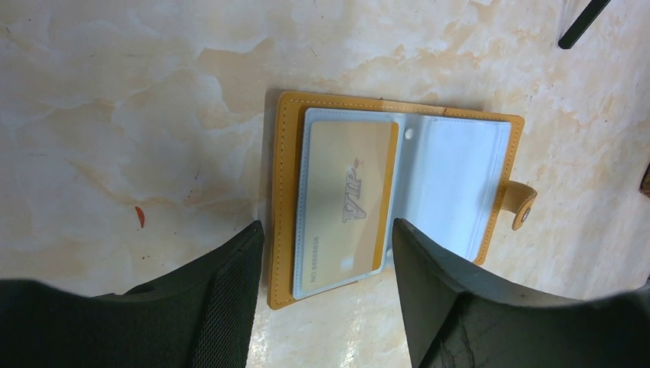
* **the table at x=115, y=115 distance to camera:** 0.113 m
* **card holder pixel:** x=286, y=199
